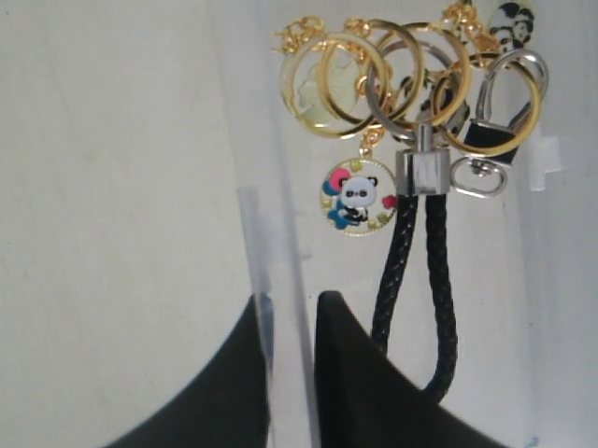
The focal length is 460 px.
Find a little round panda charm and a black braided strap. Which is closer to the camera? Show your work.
Little round panda charm: pixel (360, 198), depth ≈ 14.4 cm
Black braided strap: pixel (415, 279), depth ≈ 24.1 cm
Depths: 14.4 < 24.1
Answer: little round panda charm
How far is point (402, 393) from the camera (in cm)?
7.4
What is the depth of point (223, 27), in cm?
21.9
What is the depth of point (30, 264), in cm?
23.1
